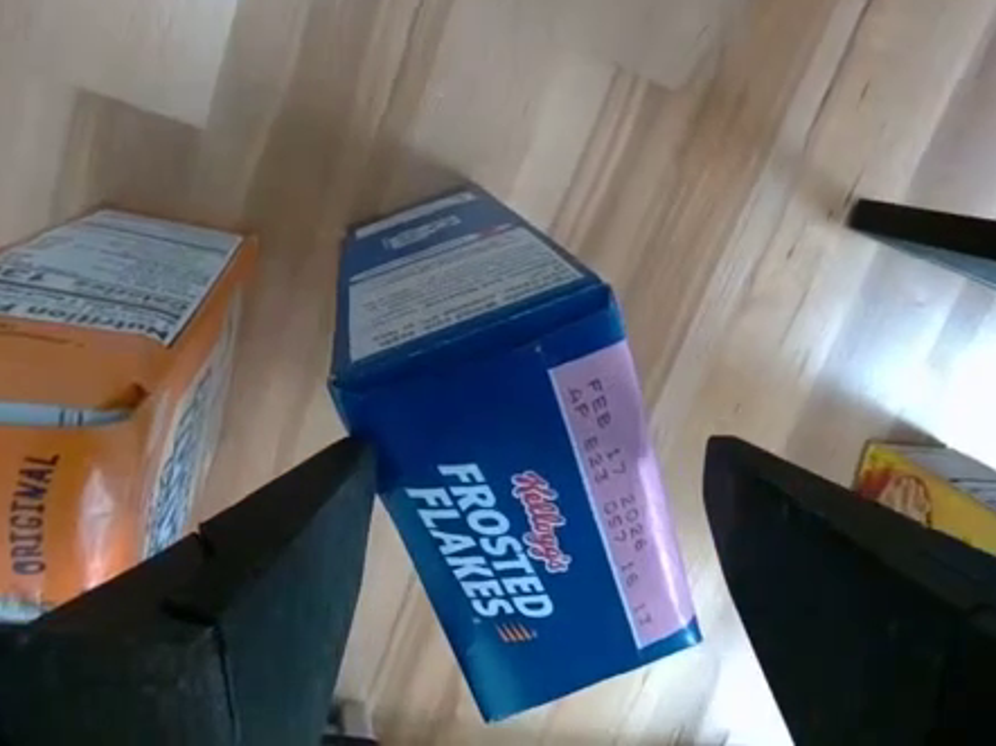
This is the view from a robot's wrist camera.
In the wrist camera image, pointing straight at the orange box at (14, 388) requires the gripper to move up.
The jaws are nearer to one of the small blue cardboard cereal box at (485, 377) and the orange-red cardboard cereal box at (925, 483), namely the small blue cardboard cereal box.
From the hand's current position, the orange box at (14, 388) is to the left.
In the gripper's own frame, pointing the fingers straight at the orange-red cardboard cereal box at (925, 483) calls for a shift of 14.9 cm to the right and 8.2 cm down.
